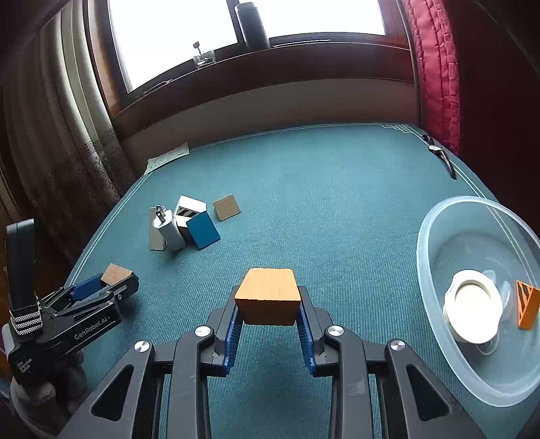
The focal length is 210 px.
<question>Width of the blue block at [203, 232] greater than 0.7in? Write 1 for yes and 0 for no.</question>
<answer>1</answer>
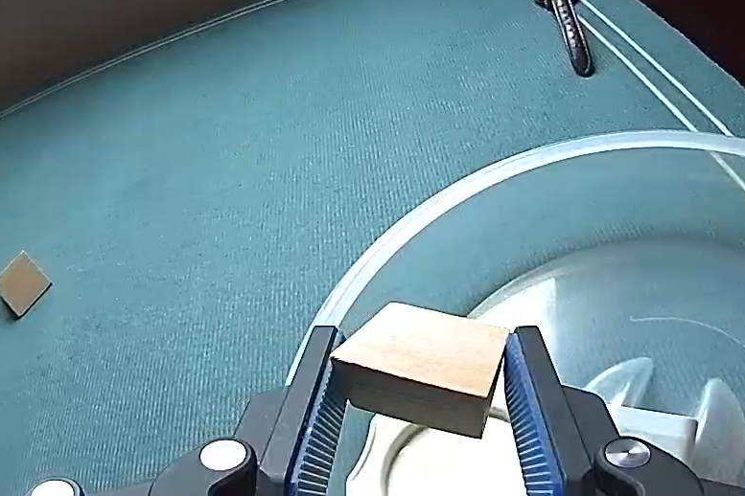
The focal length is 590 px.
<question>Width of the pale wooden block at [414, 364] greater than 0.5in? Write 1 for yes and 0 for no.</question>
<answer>1</answer>
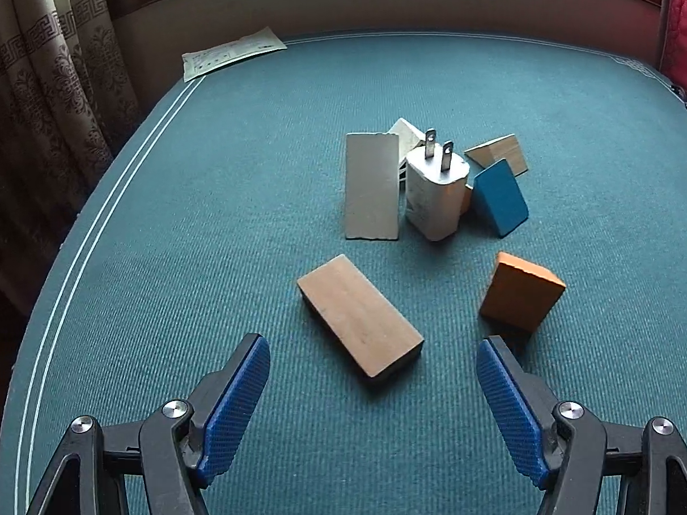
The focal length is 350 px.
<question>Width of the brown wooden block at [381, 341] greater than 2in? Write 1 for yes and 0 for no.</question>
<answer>0</answer>
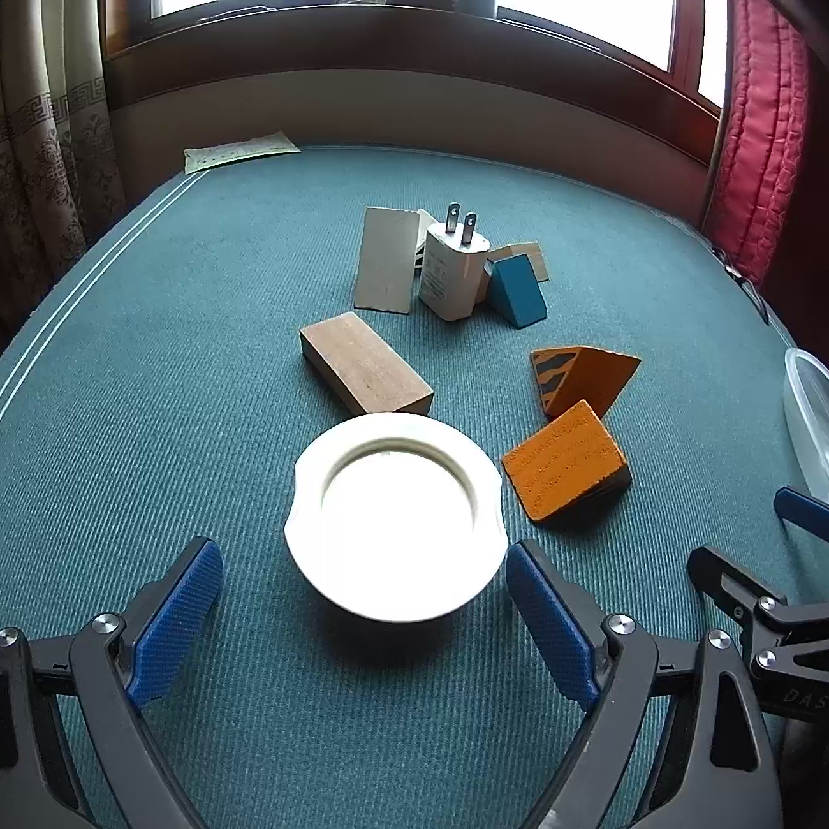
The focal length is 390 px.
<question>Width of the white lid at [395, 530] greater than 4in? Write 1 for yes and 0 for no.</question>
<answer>0</answer>
